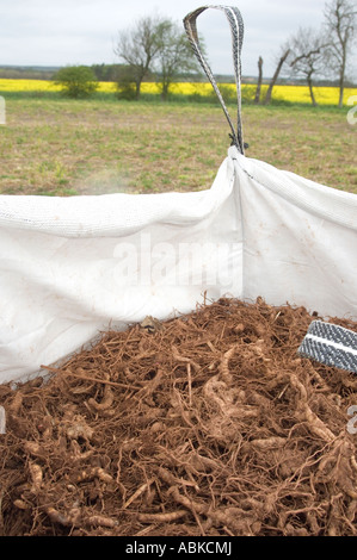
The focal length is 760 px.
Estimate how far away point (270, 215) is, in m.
1.388
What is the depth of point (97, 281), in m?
1.272
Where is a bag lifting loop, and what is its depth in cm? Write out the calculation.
Location: (237, 62)
Edge pixels: (210, 6), (242, 154)
Apparent span = √((242 - 210)² + (154 - 6)²) = 151 px
True span ≈ 26.0 cm
Depth = focal length × true span / apparent span = 760 × 26.0 / 151 = 130.9 cm
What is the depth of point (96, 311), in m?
1.277
